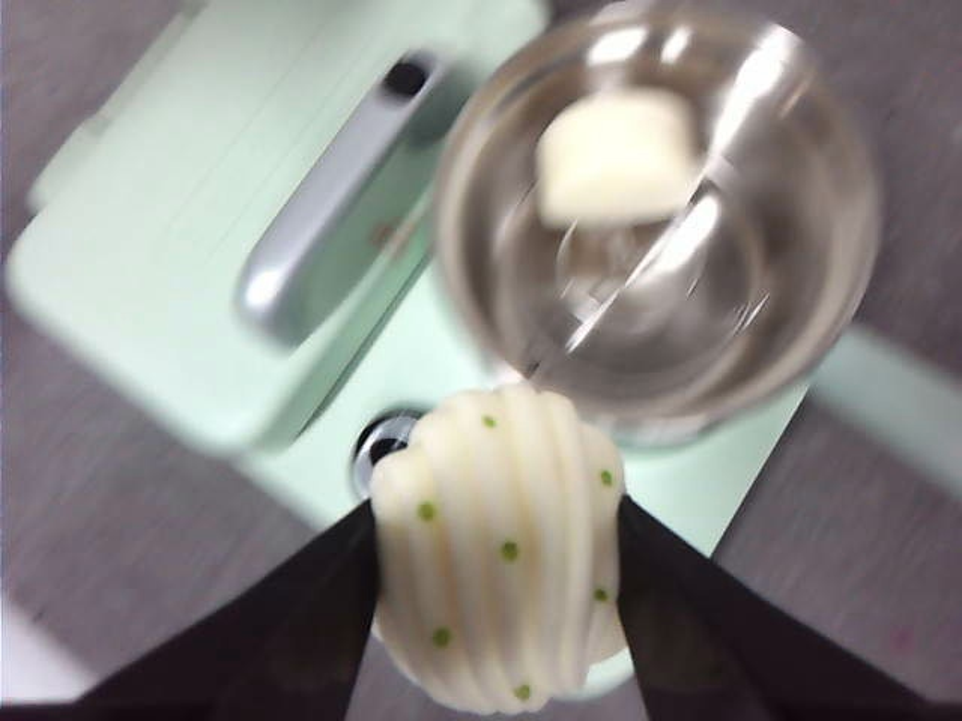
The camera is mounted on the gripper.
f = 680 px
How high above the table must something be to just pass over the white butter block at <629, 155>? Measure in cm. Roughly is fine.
13
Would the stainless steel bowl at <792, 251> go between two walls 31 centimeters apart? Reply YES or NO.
YES
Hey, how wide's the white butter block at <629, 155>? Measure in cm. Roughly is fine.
6
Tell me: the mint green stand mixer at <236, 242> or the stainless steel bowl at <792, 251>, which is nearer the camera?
stainless steel bowl
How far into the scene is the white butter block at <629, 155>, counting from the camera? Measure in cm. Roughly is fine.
26
